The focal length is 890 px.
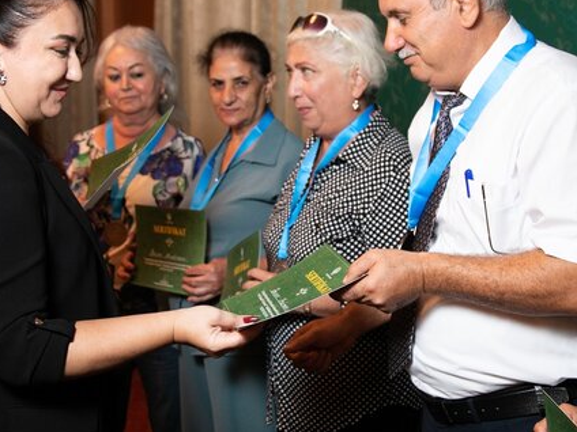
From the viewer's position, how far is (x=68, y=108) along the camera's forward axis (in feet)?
25.4

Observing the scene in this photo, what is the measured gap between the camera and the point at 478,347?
1.72 meters

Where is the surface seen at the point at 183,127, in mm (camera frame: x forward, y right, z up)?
(3512, -418, 354)

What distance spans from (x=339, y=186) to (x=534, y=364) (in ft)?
2.39

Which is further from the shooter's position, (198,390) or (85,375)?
(198,390)

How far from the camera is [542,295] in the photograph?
1567 millimetres

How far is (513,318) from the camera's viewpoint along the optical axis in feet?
5.57

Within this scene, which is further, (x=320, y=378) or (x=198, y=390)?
(x=198, y=390)

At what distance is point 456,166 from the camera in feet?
5.77

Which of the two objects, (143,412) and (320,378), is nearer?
(320,378)

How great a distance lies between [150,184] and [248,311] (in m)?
1.68

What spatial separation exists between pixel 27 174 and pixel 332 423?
1154mm

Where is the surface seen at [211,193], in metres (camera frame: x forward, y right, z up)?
(2.86, -0.25, 0.07)

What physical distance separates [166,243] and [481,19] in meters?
1.37

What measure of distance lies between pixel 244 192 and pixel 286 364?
0.66 m

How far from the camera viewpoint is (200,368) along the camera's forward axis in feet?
9.44

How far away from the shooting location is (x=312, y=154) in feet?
8.00

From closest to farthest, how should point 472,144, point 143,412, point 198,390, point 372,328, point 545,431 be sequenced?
point 545,431 < point 472,144 < point 372,328 < point 198,390 < point 143,412

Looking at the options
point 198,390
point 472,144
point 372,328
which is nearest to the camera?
point 472,144

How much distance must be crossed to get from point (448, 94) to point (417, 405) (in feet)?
2.86

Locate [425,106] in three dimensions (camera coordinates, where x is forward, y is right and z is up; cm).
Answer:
(215, 33, 27)

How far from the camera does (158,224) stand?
9.17 ft

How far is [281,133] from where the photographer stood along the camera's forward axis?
2871 mm
